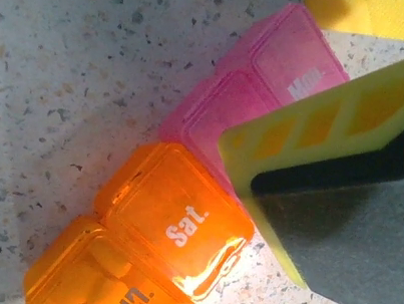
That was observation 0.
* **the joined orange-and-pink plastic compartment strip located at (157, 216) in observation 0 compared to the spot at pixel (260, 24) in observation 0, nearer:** the joined orange-and-pink plastic compartment strip located at (157, 216) in observation 0
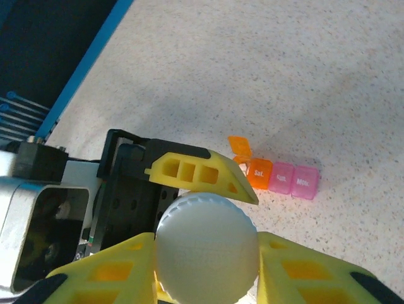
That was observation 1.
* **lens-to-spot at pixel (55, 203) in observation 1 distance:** 11 cm
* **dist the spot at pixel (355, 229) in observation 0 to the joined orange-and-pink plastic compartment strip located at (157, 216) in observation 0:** 5 cm
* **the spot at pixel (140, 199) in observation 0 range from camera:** 10 cm
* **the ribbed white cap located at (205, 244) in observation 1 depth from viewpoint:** 8 cm
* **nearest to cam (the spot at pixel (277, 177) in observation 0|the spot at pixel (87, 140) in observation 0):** the spot at pixel (277, 177) in observation 0
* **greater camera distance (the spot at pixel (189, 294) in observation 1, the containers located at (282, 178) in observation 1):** the containers located at (282, 178) in observation 1
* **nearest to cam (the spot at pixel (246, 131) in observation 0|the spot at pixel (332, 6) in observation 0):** the spot at pixel (246, 131) in observation 0
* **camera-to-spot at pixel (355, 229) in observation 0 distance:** 6 cm
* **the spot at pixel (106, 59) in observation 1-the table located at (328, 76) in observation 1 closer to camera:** the table located at (328, 76) in observation 1
